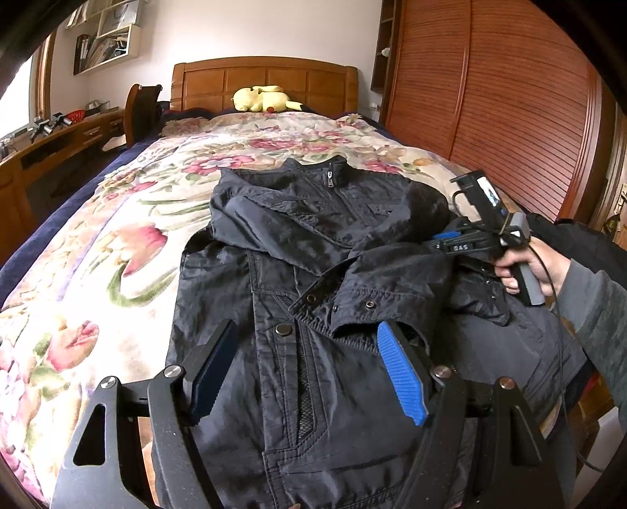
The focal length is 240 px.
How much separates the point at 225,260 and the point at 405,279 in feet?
0.70

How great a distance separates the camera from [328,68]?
4.627 feet

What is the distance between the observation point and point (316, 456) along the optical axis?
11.8cm

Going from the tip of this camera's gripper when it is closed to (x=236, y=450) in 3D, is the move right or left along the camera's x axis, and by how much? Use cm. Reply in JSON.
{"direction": "left", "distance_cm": 4.4}

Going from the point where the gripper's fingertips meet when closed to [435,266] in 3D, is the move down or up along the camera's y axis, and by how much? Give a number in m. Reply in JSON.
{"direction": "up", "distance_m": 0.033}

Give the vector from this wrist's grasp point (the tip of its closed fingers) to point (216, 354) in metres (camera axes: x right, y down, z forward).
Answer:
(-0.036, 0.001, -0.044)

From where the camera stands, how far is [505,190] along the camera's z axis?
706mm

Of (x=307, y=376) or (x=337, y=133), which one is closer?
(x=307, y=376)

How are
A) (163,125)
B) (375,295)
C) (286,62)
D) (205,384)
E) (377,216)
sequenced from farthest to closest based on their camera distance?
(286,62), (163,125), (377,216), (375,295), (205,384)

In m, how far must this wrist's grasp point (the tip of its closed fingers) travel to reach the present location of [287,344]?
0.08

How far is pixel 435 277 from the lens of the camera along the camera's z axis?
24.8 centimetres

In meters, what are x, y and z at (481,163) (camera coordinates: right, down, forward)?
(0.758, -0.443, 0.791)

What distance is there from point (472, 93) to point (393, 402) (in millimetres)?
1248

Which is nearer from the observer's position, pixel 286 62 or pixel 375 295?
pixel 375 295

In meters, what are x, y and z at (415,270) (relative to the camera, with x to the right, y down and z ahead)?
(0.119, 0.006, 0.250)

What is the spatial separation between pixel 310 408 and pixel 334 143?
3.299 ft

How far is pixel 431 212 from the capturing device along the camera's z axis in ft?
1.08

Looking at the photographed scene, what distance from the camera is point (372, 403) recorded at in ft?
0.51

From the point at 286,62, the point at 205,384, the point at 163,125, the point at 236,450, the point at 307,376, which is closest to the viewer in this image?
the point at 205,384

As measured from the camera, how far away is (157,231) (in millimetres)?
348

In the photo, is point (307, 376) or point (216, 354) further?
point (307, 376)

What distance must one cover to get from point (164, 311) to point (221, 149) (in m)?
0.73

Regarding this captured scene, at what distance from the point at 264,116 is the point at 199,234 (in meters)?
1.31

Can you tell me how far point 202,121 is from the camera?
3.883 ft

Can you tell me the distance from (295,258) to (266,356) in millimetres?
137

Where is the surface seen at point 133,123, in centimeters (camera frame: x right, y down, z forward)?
(-86.9, -70.4, 81.1)

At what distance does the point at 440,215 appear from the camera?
0.34 m
